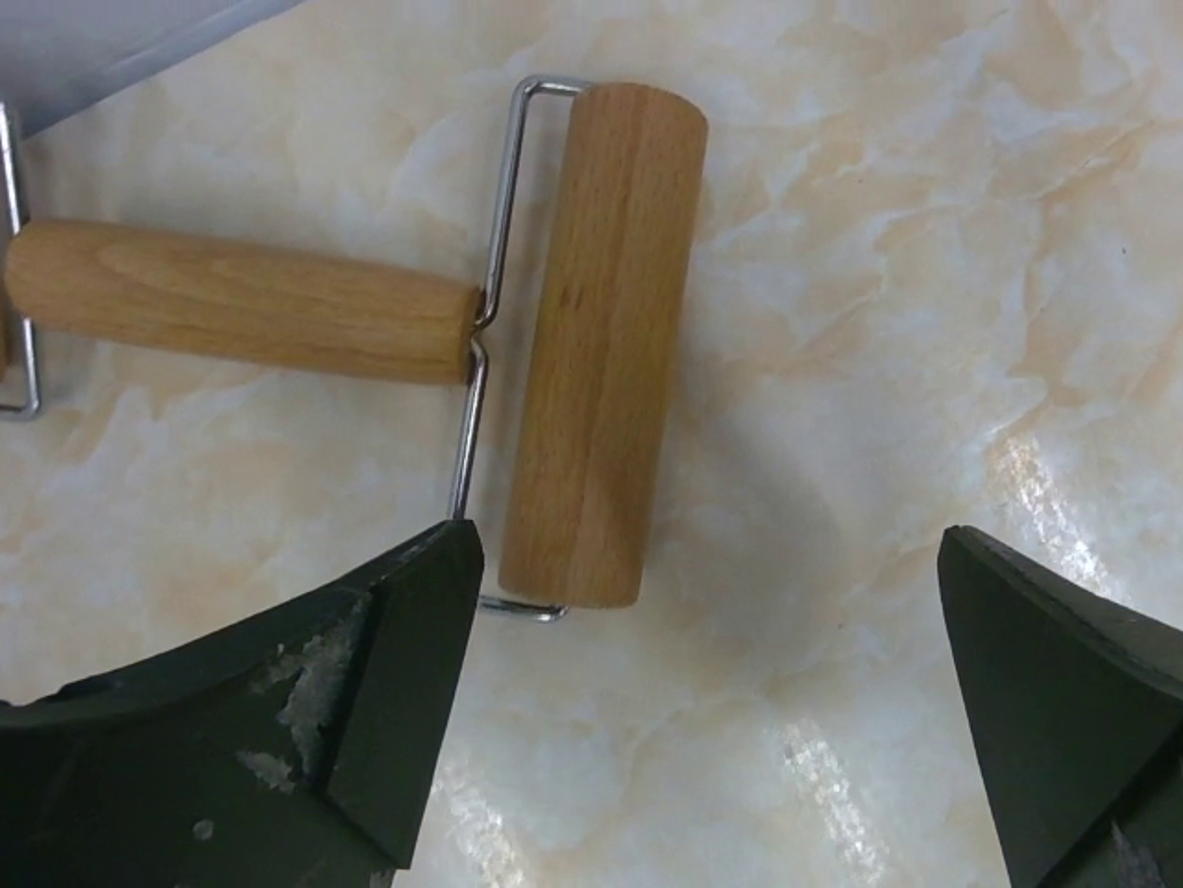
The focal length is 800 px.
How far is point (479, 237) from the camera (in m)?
0.19
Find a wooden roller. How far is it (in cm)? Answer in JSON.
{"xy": [599, 341], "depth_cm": 16.1}
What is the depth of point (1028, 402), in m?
0.19
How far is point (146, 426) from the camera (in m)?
0.18
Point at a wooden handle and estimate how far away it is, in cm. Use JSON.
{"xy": [241, 302], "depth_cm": 15.8}
